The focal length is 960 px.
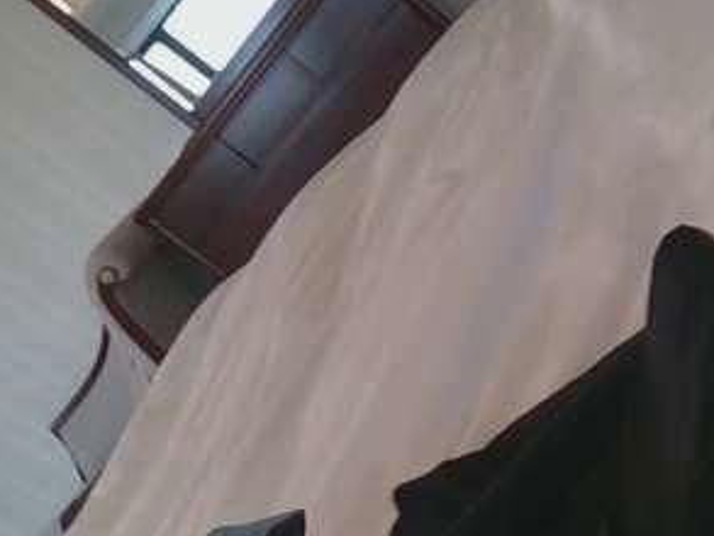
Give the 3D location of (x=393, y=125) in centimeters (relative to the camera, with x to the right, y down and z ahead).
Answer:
(4.8, -17.6, 119.5)

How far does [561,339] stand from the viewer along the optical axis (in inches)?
15.78

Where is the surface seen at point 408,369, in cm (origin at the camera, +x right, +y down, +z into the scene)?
(2.8, 5.4, 51.0)

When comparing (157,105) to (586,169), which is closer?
(586,169)

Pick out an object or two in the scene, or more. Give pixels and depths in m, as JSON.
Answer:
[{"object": "dark sleeve", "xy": [693, 381], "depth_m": 0.258}]

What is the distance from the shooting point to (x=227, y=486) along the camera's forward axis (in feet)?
2.151

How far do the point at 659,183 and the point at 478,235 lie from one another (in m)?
0.158

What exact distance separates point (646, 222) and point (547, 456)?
5.42 inches

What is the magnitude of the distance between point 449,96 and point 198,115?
2.582m

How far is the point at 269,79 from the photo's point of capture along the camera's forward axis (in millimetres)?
3002

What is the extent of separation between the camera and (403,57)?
2932 mm

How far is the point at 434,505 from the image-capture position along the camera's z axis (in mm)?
364

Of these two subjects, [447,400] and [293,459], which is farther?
[293,459]

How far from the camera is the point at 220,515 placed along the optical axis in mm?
621

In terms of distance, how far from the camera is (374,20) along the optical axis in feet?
9.529

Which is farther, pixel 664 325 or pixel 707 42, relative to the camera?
pixel 707 42

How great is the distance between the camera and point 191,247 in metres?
3.233

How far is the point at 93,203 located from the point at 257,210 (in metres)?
0.807
